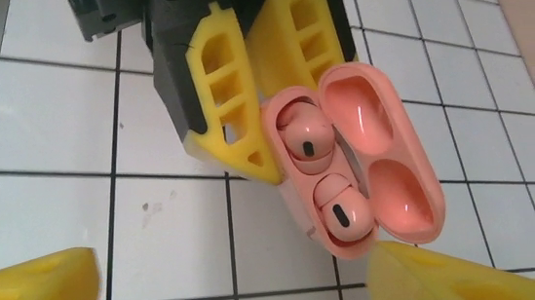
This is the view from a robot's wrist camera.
To line up with the tile at (x=51, y=113), the gripper must shift left.
The forward distance from the fingertips along the gripper's axis to the tile at (x=51, y=113) is 22.1 cm.
